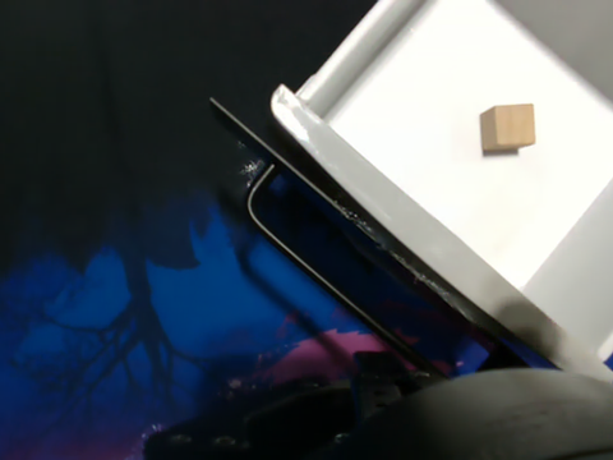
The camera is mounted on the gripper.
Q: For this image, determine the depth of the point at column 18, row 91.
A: 377 mm
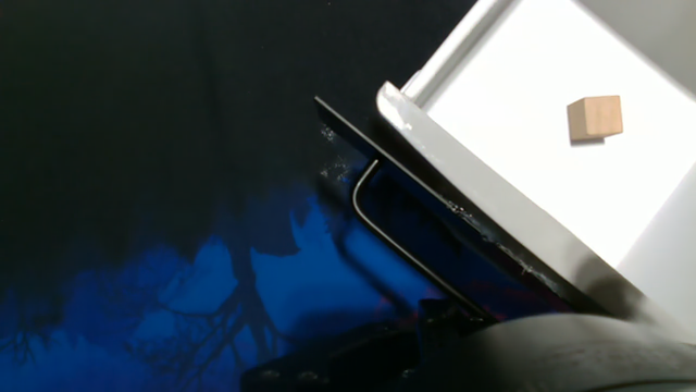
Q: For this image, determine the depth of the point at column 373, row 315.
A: 359 mm
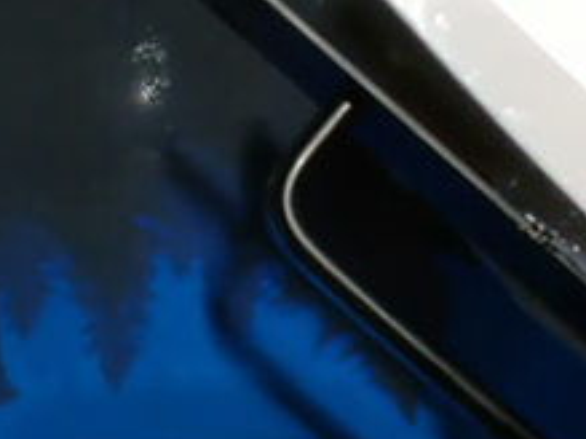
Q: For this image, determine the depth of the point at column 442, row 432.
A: 369 mm
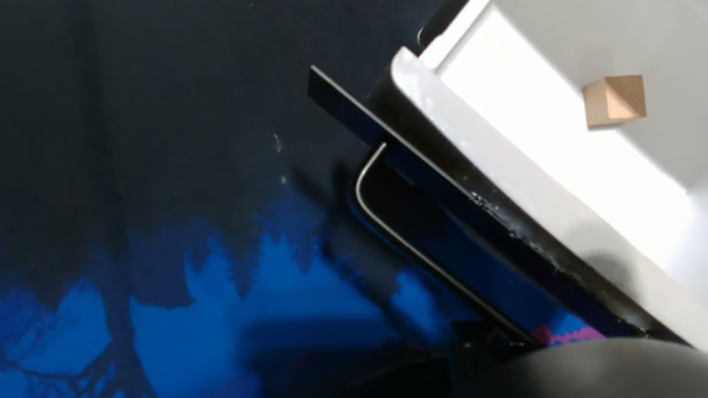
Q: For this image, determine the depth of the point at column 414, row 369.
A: 359 mm
